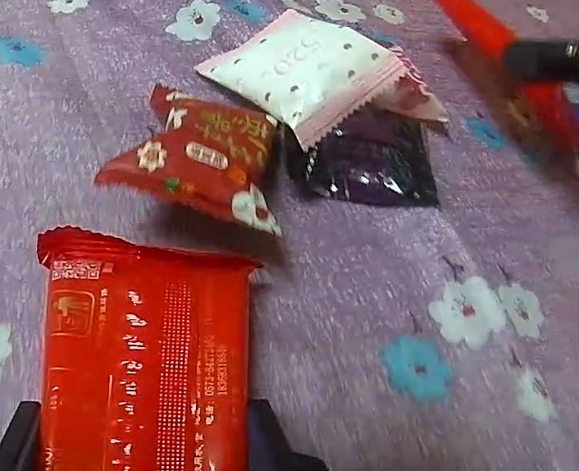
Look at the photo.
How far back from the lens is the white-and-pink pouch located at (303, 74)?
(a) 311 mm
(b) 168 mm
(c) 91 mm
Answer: (b)
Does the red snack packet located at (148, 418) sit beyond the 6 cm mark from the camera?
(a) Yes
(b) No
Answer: (a)
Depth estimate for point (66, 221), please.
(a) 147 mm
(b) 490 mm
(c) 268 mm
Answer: (a)
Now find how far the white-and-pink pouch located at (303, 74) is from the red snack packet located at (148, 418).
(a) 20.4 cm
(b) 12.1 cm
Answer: (b)
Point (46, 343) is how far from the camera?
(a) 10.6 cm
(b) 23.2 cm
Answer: (a)
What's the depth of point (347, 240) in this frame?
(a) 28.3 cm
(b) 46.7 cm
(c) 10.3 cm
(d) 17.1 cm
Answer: (d)
